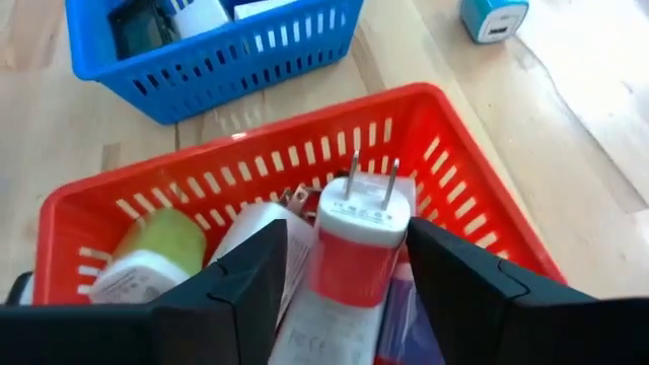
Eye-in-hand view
depth margin the point at x=388, y=96 over the white plug adapter located at x=349, y=252 (centimeters): 2.7
depth margin the point at x=147, y=58 over the red tray located at x=477, y=212 (centimeters): 2.7
depth margin the point at x=178, y=30 over the point at x=44, y=339 (centimeters): 16.1
farther one between the point at x=143, y=316 and the point at x=260, y=247: point at x=260, y=247
